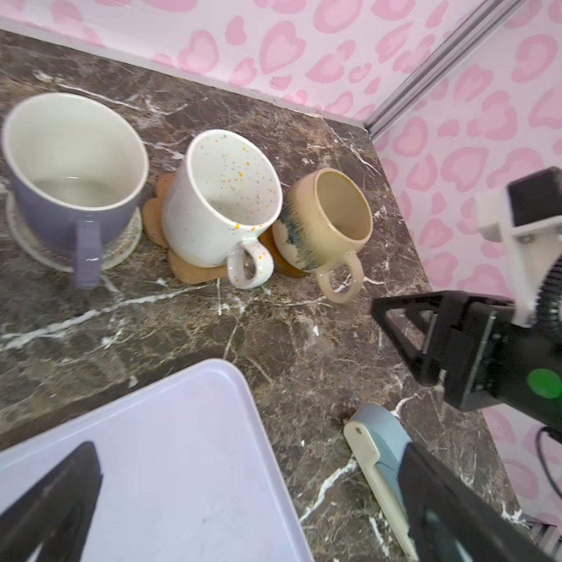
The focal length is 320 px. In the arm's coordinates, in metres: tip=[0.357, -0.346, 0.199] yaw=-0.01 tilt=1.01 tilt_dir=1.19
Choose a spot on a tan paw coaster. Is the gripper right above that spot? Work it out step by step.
Tan paw coaster: at (188, 274)
Spot straight below the gripper: (119, 450)
Error right in the picture ≈ 0.043 m
Error up in the picture ≈ 0.148 m
Picture right, in the arm's axes = (cos(yaw), sin(yaw)) = (cos(-0.01), sin(-0.01)) = (1.000, -0.010)
Picture up, in the arm's axes = (-sin(yaw), cos(yaw)) = (0.010, 1.000)
Move = error right · picture right + error up · picture up = 0.043 · (1.000, -0.010) + 0.148 · (0.010, 1.000) = (0.044, 0.148) m
New position = tip + move = (0.357, -0.346) + (0.044, 0.148) = (0.401, -0.198) m
Length of the move = √(0.044² + 0.148²) = 0.154 m
Lined up (within 0.02 m)? 0.154 ≥ 0.02, so no
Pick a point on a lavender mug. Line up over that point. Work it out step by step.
Lavender mug: at (72, 149)
Spot straight below the gripper: (119, 450)
Error right in the picture ≈ -0.077 m
Error up in the picture ≈ 0.206 m
Picture right, in the arm's axes = (cos(yaw), sin(yaw)) = (cos(-0.01), sin(-0.01)) = (1.000, -0.010)
Picture up, in the arm's axes = (-sin(yaw), cos(yaw)) = (0.010, 1.000)
Move = error right · picture right + error up · picture up = -0.077 · (1.000, -0.010) + 0.206 · (0.010, 1.000) = (-0.075, 0.207) m
New position = tip + move = (0.357, -0.346) + (-0.075, 0.207) = (0.282, -0.139) m
Length of the move = √((-0.075)² + 0.207²) = 0.220 m
Lined up before moving (within 0.02 m)? 0.220 ≥ 0.02, so no
